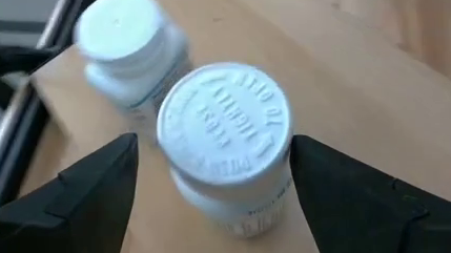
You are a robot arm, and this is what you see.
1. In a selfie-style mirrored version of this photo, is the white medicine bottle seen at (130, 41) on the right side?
yes
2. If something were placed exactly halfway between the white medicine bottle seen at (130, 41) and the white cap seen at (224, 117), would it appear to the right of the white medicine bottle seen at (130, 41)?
yes
